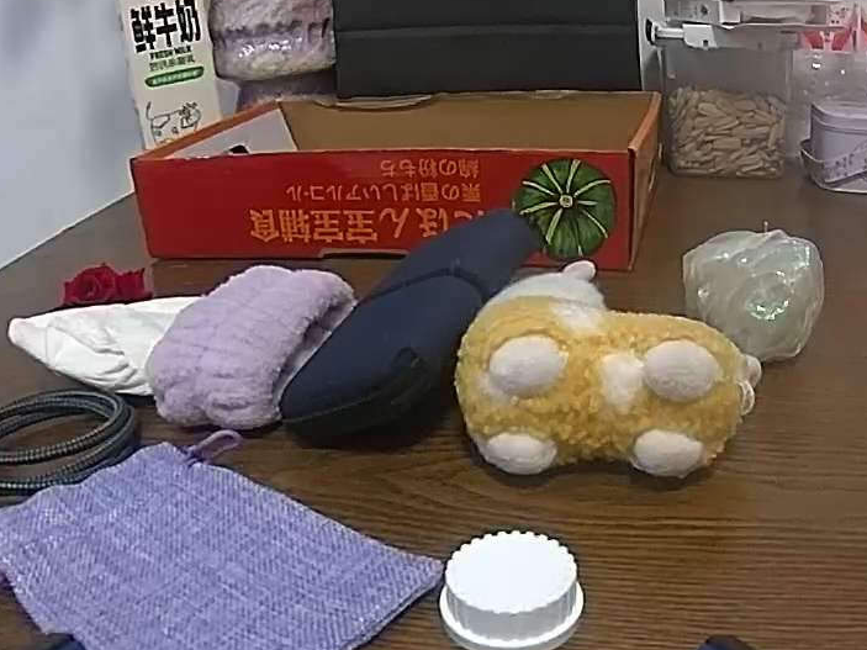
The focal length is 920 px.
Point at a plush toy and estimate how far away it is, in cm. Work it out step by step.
Position in the image: (559, 380)
Edge pixels: (471, 326), (714, 456)
Span in the image = sqrt((714 - 471)**2 + (456 - 326)**2) = 276 px
Actual span ~ 9.5 cm
Distance = focal length * actual span / span in the image = 920 * 9.5 / 276 = 31.7 cm
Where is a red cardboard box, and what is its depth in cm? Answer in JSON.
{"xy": [291, 180], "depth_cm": 54.3}
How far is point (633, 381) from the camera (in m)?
0.296
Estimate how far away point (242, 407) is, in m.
0.359
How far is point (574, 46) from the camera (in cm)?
67.2
